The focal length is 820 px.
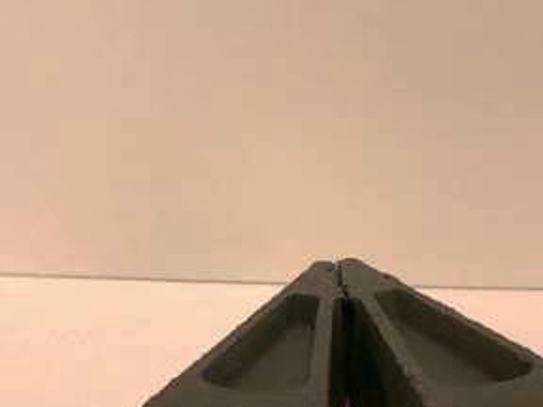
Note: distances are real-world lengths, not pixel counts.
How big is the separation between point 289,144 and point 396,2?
133 millimetres

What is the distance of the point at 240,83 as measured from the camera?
580 mm

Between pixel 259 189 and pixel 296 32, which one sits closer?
pixel 296 32

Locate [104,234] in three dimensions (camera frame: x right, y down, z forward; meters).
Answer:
(-0.133, 0.024, 0.660)

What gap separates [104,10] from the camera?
0.550 metres

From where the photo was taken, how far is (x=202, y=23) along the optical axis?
554 millimetres

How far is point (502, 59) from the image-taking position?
0.569 m

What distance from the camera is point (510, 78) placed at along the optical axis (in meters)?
0.579

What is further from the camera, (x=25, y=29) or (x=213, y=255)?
(x=213, y=255)

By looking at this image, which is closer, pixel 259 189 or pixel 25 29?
pixel 25 29

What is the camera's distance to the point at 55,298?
65.6 centimetres

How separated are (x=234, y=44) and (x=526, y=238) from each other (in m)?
0.293

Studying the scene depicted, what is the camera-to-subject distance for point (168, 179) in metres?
0.628

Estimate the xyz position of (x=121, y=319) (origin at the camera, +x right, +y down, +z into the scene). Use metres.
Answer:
(-0.116, 0.089, 0.642)

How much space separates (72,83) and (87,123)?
3.3 centimetres

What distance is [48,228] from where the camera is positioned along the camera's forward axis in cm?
65.6

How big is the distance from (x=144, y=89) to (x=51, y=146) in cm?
8.7

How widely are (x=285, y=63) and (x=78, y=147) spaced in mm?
170

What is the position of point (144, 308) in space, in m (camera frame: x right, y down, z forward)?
(-0.100, 0.082, 0.653)

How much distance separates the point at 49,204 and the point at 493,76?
1.148ft

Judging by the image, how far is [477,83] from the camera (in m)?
0.581
